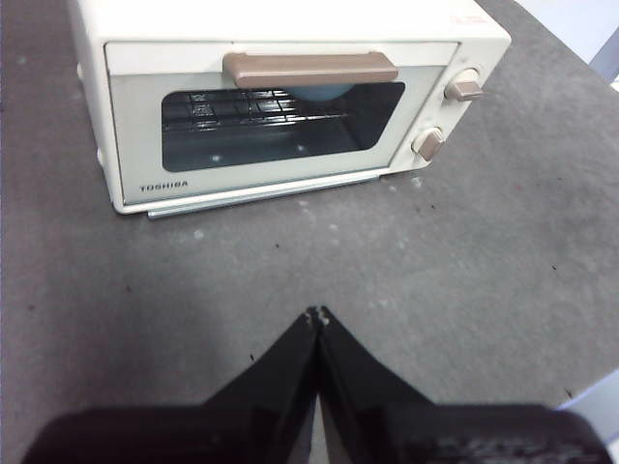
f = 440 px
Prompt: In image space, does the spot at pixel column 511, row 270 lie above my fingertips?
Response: yes

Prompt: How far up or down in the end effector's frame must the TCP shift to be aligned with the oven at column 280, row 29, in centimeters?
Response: up by 9.6 cm

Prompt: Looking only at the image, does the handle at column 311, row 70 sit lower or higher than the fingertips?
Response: higher

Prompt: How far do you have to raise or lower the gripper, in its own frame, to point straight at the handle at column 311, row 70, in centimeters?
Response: up by 7.0 cm

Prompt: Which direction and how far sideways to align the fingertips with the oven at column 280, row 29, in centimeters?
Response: left by 2.6 cm

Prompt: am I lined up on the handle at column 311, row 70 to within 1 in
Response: no

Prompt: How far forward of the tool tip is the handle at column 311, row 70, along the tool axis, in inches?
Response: roughly 9.1 in

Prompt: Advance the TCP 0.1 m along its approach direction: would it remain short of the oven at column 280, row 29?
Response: yes

